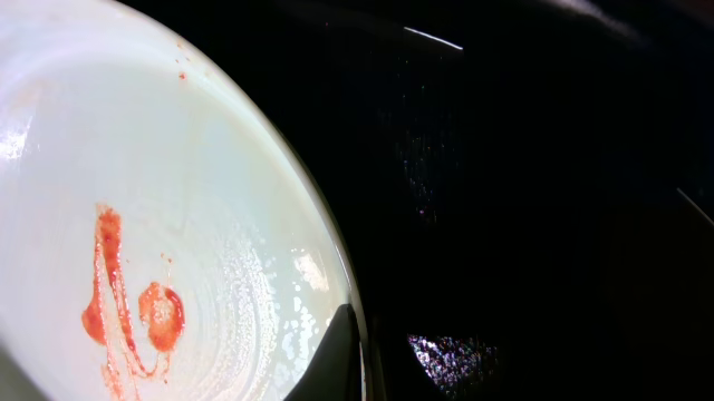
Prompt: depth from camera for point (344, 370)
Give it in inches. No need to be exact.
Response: 3 inches

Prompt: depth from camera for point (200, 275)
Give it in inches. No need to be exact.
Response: 4 inches

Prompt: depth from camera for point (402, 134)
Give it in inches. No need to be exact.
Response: 3 inches

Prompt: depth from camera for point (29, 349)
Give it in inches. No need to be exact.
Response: 6 inches

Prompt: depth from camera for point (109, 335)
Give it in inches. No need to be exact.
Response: 5 inches

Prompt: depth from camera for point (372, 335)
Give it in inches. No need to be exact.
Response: 3 inches

